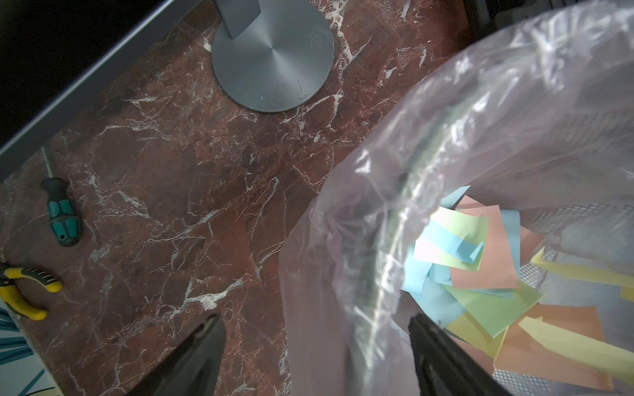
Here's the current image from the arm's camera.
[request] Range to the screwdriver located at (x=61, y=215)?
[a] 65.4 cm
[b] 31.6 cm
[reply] [b]
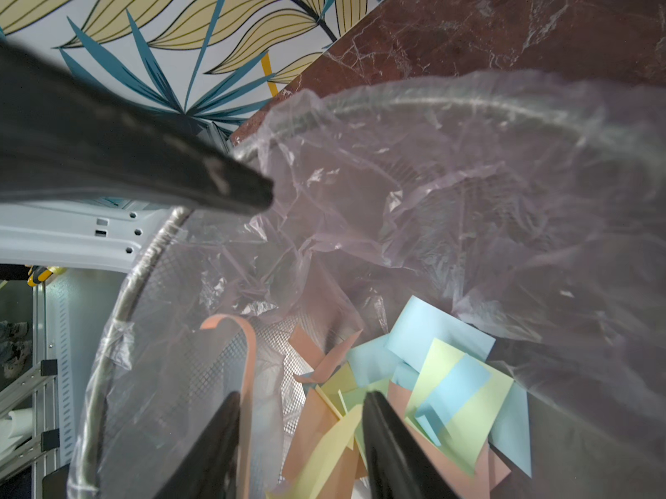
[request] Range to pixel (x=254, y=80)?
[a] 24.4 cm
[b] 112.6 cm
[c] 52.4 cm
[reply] [c]
